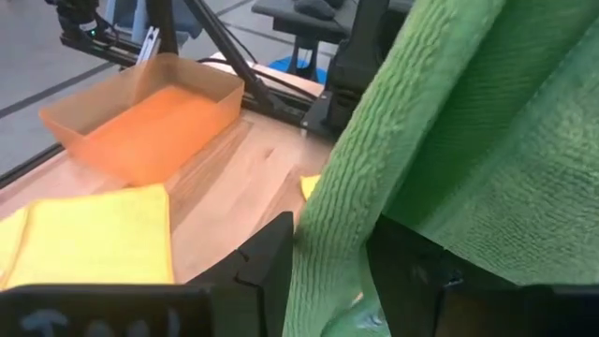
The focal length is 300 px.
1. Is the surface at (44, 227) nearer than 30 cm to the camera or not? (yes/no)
No
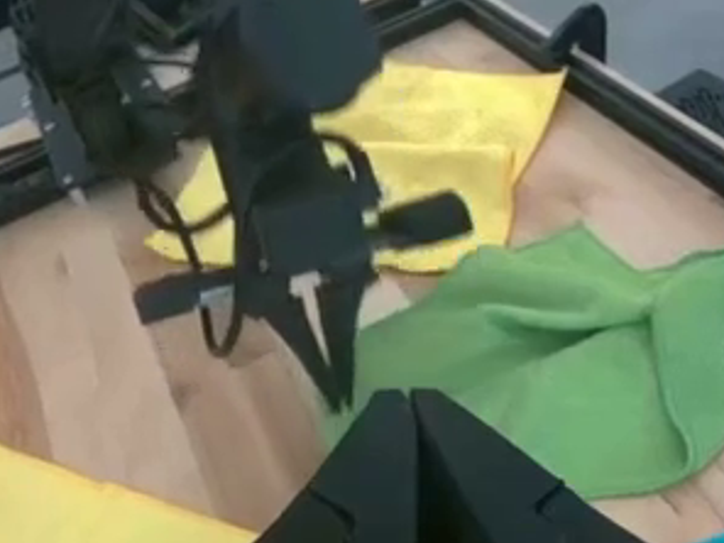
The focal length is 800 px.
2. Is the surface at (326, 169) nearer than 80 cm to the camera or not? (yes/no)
Yes
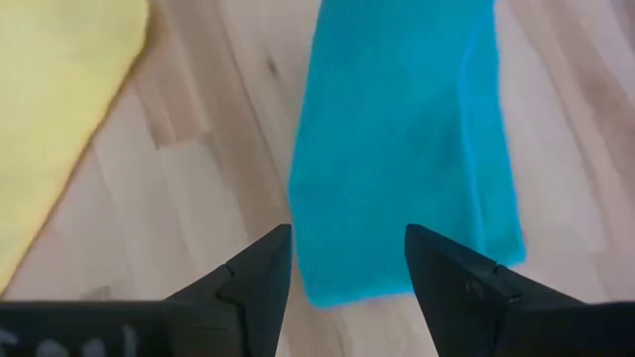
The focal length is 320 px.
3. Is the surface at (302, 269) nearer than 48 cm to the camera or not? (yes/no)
Yes
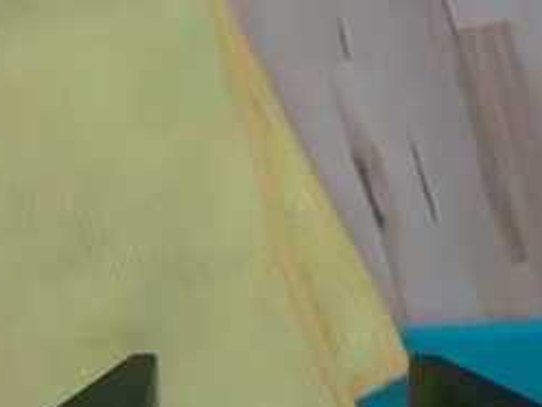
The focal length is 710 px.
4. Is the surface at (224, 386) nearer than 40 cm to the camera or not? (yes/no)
Yes
